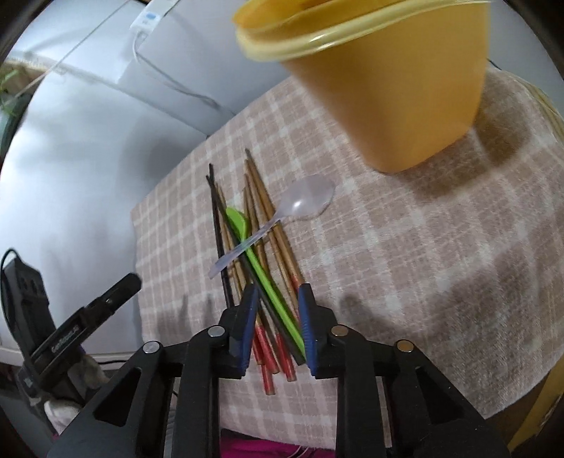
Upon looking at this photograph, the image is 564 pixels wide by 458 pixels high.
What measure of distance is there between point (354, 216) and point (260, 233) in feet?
0.300

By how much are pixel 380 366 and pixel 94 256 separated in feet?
1.628

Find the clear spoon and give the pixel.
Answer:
(306, 200)

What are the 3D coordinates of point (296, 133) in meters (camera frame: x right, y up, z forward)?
(0.020, 0.108, 0.217)

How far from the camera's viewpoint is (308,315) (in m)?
0.087

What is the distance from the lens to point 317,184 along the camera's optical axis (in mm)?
194

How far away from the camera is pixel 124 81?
0.929 feet

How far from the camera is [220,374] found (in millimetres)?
64

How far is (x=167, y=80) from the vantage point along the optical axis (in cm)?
30.8

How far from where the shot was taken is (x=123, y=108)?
328 mm

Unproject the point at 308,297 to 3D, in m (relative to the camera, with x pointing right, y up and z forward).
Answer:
(0.014, -0.030, 0.100)

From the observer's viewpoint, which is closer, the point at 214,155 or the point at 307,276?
the point at 307,276

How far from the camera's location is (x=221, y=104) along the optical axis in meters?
0.400

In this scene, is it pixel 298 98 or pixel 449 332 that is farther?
pixel 298 98

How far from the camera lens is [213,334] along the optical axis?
0.072m

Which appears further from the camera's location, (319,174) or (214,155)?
(214,155)

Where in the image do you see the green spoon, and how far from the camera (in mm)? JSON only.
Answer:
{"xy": [267, 282], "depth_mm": 198}

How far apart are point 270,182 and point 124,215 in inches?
14.28

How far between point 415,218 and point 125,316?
563 mm
